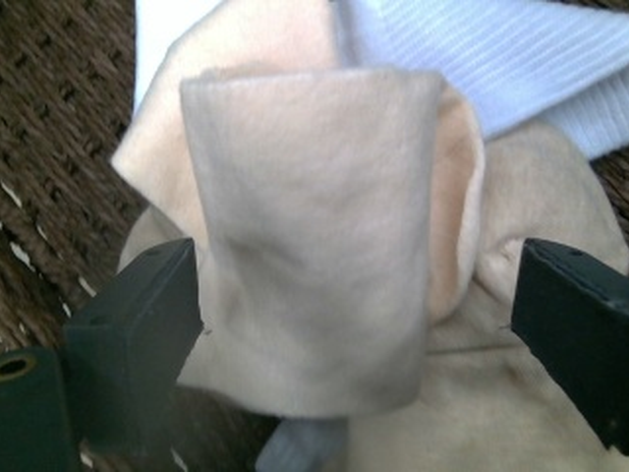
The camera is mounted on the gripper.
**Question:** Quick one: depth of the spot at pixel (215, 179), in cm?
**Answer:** 9.4 centimeters

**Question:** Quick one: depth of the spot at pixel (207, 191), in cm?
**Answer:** 8.8 centimeters

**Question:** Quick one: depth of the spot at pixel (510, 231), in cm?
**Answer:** 12.3 centimeters

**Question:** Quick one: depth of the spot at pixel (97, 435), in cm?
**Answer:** 6.6 centimeters

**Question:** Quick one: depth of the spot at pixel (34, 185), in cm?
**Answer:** 17.0 centimeters

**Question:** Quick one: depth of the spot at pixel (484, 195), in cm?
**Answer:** 12.7 centimeters

